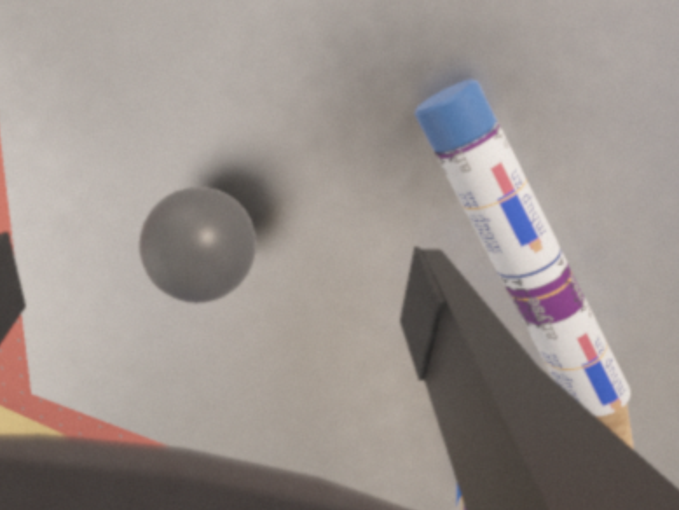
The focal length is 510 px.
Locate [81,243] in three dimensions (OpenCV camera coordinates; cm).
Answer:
(-11.1, -0.5, 20.7)

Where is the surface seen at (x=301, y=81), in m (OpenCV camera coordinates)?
(-0.013, -0.055, 0.159)

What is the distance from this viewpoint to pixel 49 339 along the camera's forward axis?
0.238m

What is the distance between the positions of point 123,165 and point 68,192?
0.104 ft

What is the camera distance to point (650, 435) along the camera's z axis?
19.6cm

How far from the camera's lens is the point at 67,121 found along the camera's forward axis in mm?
181

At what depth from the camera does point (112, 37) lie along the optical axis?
0.163m

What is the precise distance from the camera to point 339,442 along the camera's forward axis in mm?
228

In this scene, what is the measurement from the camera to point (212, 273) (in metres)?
0.156

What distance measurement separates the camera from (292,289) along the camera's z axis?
0.645 feet

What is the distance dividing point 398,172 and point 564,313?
0.062 meters

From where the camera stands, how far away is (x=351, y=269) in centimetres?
18.8

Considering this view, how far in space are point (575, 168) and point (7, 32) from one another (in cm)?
19.8

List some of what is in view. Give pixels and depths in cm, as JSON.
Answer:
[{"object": "marker", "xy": [524, 250], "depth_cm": 15.3}, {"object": "ball", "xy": [198, 245], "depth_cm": 15.2}]
